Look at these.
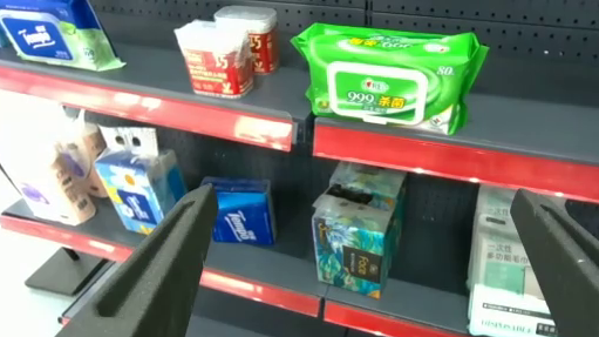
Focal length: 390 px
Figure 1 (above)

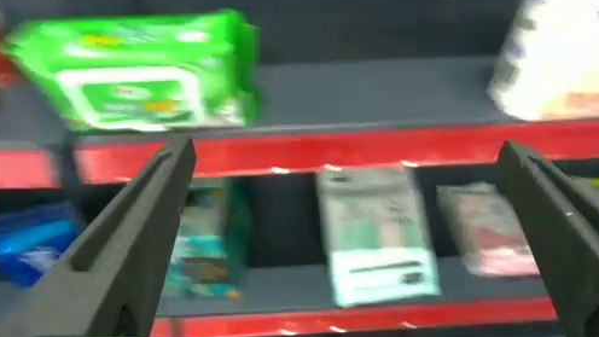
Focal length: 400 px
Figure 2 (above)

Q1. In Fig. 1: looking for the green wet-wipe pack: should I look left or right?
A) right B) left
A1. A) right

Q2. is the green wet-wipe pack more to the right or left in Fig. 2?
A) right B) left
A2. B) left

